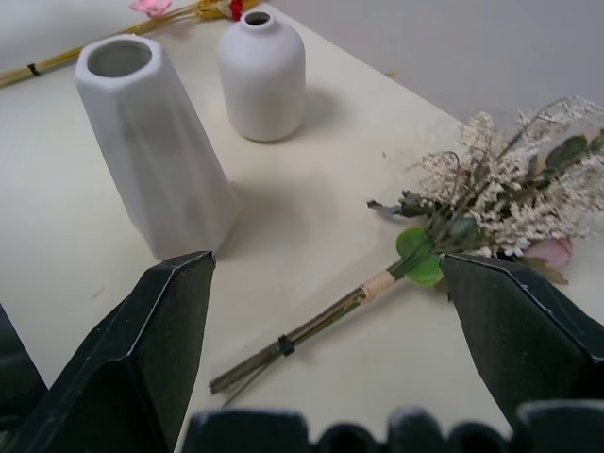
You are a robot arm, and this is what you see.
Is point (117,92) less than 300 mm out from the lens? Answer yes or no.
Yes.
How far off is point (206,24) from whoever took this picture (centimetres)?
I'd estimate 44 cm.
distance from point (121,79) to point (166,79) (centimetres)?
2 cm or so.
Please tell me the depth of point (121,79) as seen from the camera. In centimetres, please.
Looks like 17 cm.
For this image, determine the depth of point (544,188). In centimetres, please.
Roughly 23 cm.
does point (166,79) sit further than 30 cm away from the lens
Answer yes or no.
No.
